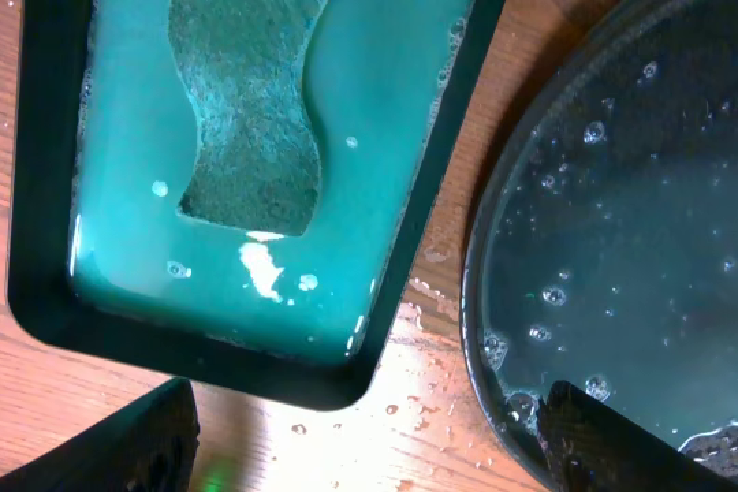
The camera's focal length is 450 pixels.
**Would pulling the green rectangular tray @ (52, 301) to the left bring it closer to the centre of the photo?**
No.

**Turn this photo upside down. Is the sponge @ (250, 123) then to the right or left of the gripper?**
Right.

